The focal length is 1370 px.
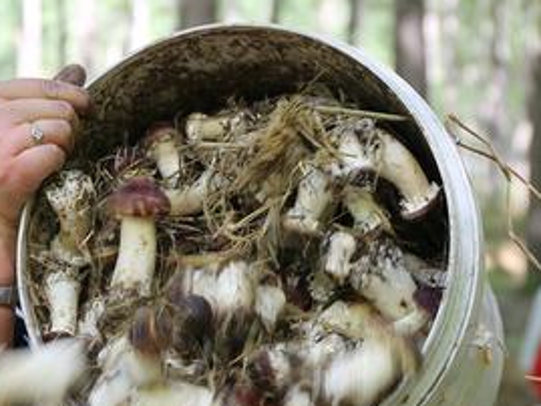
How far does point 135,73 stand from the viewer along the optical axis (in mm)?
1892

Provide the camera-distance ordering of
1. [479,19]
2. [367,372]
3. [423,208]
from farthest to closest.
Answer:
1. [479,19]
2. [423,208]
3. [367,372]

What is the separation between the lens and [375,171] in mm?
1789

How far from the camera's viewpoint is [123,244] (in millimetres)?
1757

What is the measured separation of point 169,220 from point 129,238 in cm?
11

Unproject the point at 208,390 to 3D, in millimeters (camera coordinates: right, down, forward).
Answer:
(-69, 209, 1514)

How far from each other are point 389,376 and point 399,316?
0.20 metres

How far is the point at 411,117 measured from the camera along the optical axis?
177 centimetres

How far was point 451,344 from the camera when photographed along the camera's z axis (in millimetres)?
1537

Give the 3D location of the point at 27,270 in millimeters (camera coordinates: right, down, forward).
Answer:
(-297, 82, 1663)

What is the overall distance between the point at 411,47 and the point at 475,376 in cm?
767

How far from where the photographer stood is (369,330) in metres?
1.55

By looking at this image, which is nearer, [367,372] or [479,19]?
[367,372]

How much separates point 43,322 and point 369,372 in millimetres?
436

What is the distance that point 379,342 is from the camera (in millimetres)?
1497

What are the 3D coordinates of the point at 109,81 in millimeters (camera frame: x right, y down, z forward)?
(-219, -165, 1869)

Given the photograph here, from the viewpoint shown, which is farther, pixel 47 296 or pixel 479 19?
pixel 479 19

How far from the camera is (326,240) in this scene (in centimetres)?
175

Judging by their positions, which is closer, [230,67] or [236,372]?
[236,372]

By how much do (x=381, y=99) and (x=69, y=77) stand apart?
41 cm

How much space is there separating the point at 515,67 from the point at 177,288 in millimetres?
39437

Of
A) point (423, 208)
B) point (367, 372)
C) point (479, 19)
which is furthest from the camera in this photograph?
point (479, 19)

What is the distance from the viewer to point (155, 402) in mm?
1491
